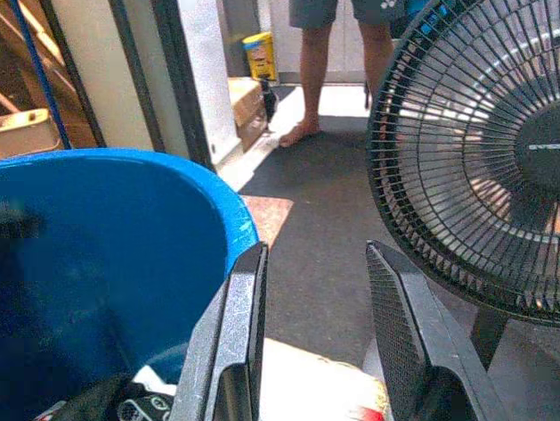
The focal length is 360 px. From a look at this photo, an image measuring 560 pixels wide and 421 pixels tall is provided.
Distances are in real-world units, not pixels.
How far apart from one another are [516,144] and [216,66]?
96.0cm

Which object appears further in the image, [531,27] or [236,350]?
[531,27]

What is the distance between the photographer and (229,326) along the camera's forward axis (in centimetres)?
7.3

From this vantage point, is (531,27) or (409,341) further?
(531,27)

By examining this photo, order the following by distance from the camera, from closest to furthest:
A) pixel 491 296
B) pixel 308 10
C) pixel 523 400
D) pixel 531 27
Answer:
pixel 531 27 → pixel 491 296 → pixel 523 400 → pixel 308 10

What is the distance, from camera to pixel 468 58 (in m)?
0.302

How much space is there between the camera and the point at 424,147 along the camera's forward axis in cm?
33.9

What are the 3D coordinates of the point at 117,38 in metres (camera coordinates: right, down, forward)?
(-0.393, -0.414, 0.858)

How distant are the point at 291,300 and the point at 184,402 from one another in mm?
747

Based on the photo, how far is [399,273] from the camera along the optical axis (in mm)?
86

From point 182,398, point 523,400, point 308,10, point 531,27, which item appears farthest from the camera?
point 308,10

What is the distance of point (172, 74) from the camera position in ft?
3.195

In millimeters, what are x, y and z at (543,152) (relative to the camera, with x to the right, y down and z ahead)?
(218, -48, 296)

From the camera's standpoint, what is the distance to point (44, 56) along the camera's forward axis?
106.5 centimetres

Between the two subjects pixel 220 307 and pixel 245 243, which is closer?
pixel 220 307

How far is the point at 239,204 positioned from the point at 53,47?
1177mm

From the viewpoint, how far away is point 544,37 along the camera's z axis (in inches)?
10.91

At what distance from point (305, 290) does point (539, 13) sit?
64.1cm

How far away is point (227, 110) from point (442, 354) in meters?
1.179

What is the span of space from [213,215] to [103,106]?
95.5 centimetres

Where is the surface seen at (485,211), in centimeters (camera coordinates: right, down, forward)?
(19.2, 0.1, 33.6)

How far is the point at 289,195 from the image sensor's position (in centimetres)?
108.0

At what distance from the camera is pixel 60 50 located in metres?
0.954
